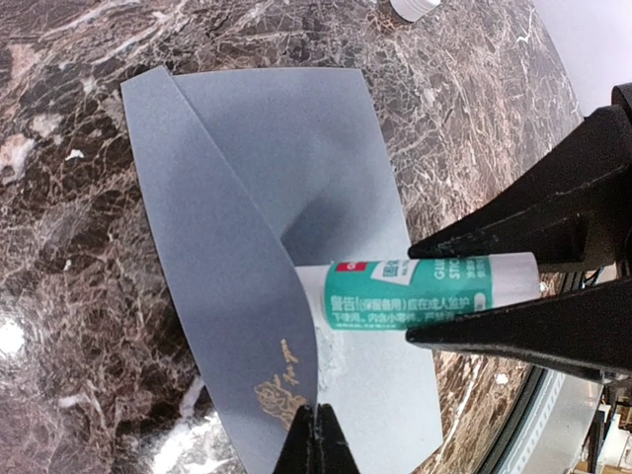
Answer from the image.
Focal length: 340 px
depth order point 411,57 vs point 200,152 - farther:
Point 411,57
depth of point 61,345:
3 inches
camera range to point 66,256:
3 inches
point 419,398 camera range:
7 inches
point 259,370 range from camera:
4 inches
